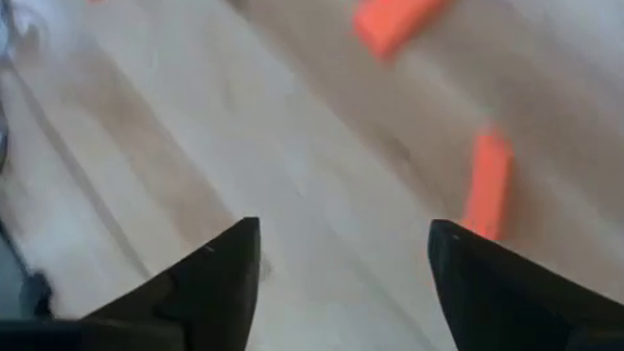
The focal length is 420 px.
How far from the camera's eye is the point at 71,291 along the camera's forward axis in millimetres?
354

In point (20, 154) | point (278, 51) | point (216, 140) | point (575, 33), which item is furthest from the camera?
point (20, 154)

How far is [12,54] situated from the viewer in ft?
1.157

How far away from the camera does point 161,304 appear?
0.208ft

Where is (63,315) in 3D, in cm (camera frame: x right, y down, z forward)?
(-21.7, 12.1, 36.7)

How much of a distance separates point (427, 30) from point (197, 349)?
150 mm

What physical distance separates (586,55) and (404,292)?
0.389 ft

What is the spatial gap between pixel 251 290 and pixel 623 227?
13.1 cm

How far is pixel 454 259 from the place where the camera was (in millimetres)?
90

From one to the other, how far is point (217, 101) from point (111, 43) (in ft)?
0.339

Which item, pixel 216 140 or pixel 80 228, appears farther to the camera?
pixel 80 228

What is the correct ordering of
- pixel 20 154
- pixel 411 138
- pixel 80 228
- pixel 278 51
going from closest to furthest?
1. pixel 411 138
2. pixel 278 51
3. pixel 80 228
4. pixel 20 154

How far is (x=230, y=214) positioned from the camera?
24.3cm

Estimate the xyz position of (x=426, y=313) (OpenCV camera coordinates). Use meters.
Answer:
(0.050, 0.061, 0.189)

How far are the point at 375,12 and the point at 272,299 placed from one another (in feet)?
0.517

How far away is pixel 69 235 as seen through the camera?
343 mm

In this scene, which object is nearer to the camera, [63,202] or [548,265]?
[548,265]

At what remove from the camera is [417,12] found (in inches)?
6.43

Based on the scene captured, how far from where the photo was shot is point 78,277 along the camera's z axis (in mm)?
345

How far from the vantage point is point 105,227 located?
31.4 centimetres

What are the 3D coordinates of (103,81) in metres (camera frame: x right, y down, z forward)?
(-0.145, -0.065, 0.289)

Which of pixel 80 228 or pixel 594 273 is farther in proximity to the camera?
pixel 80 228

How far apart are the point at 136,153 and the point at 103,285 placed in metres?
0.117
